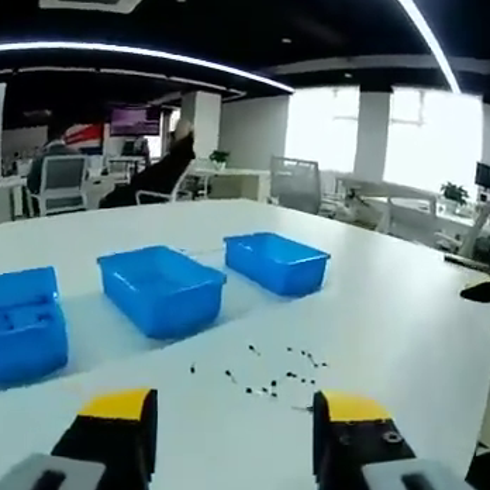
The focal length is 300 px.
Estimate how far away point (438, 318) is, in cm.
38.9
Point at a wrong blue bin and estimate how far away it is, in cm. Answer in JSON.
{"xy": [287, 266], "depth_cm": 43.3}
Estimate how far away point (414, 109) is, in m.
3.509
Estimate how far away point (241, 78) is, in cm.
428.2
